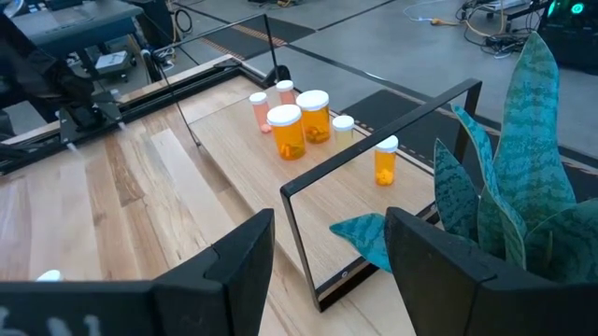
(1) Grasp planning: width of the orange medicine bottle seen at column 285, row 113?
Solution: Best guess: 0.04 m.
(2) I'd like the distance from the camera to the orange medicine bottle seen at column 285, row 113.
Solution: Close to 0.39 m.
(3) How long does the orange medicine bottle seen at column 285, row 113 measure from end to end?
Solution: I'd guess 0.07 m.
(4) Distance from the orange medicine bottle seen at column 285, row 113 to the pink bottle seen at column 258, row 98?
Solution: I get 0.08 m.
